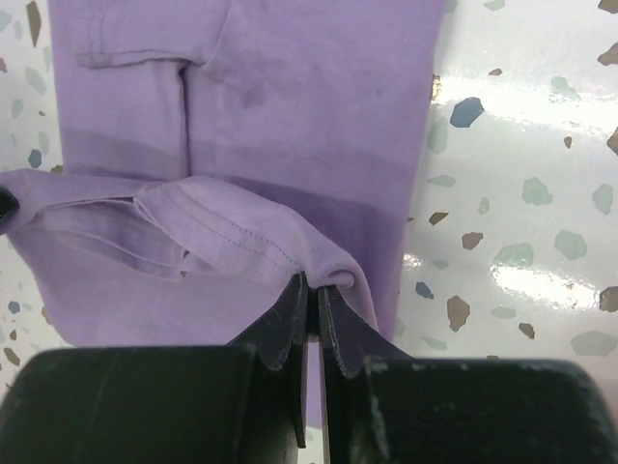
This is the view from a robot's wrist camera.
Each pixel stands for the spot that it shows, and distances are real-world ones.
| Euclidean the spot at x=157, y=138–the spot at x=578, y=109 | 0.23 m |
| Euclidean the spot at x=113, y=210–the spot at x=164, y=374 | 0.19 m |
| Euclidean the spot at x=265, y=182–the spot at x=59, y=53 | 0.16 m |
| more remote of the spot at x=247, y=360 and the spot at x=113, y=210 | the spot at x=113, y=210 |
| the spot at x=578, y=109 to the spot at x=164, y=374 depth separation | 0.13 m |
